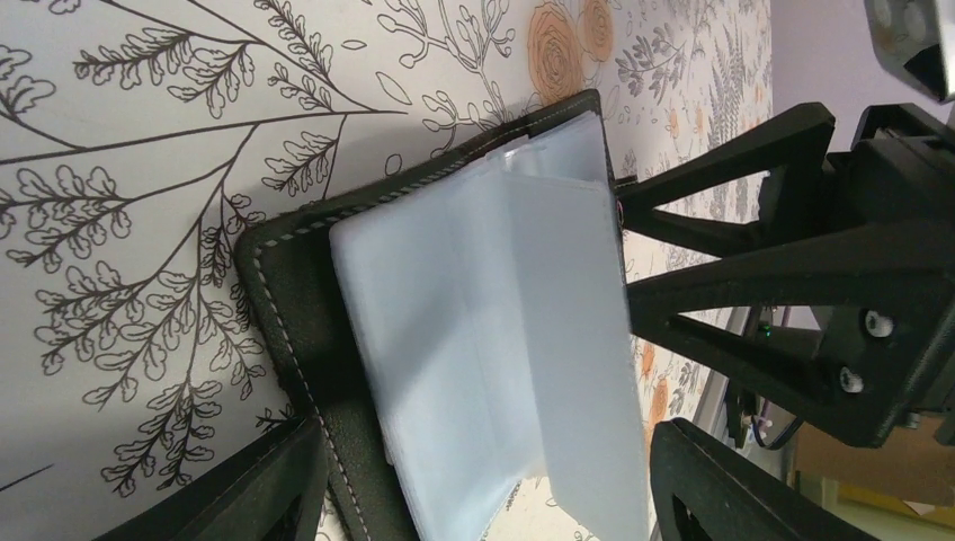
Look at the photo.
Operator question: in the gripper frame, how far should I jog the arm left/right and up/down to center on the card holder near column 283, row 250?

left: 3.6 cm, up: 3.8 cm

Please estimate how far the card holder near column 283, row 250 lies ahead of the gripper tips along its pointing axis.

around 0.6 cm

